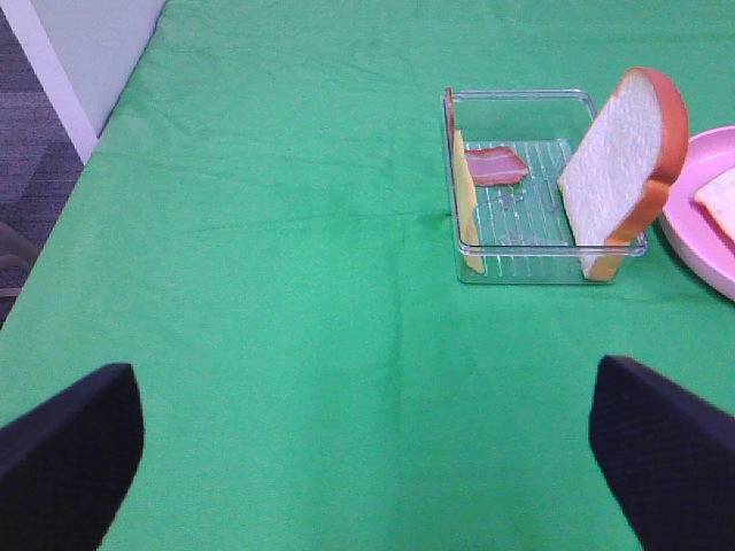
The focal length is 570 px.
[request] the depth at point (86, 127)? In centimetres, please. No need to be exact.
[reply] 56 cm
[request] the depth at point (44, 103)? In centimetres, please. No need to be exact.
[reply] 167 cm
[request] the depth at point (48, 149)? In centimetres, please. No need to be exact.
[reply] 154 cm
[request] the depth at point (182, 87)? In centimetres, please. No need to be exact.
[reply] 61 cm
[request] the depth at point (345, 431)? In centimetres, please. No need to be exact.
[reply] 37 cm
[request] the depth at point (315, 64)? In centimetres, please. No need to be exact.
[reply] 64 cm
